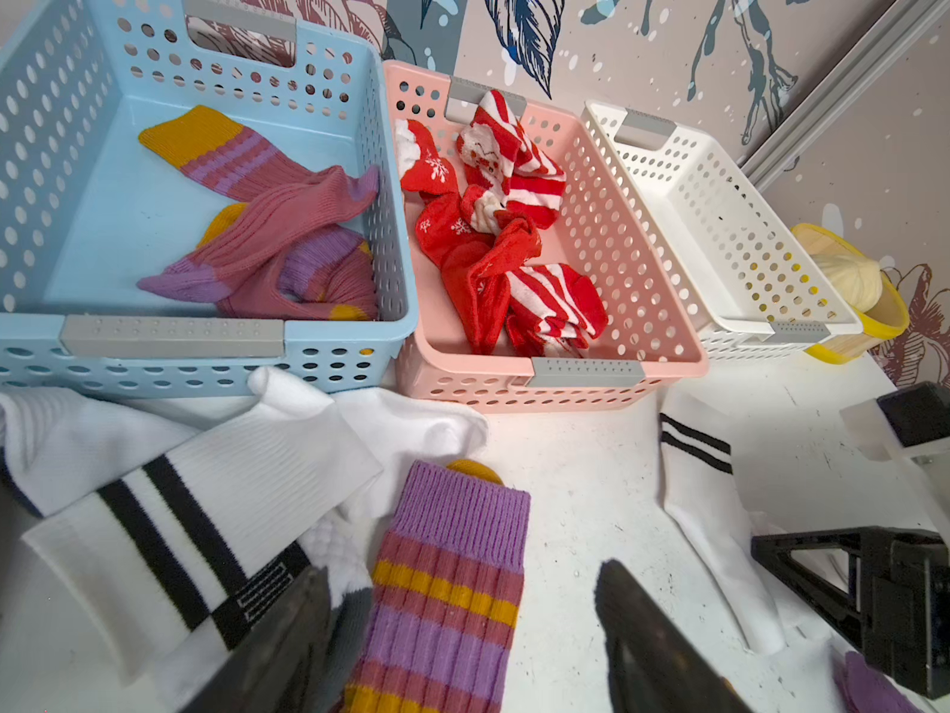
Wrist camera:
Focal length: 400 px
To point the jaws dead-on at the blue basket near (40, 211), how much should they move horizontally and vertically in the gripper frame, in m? left 0.245 metres, up 0.050 metres
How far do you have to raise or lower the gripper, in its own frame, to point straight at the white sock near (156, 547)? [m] down 0.068 metres
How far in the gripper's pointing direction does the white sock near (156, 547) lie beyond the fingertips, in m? 0.062 metres
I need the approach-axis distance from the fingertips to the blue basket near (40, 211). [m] 0.182 metres
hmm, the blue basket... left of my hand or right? left
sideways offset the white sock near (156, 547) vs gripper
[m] left 0.136 metres
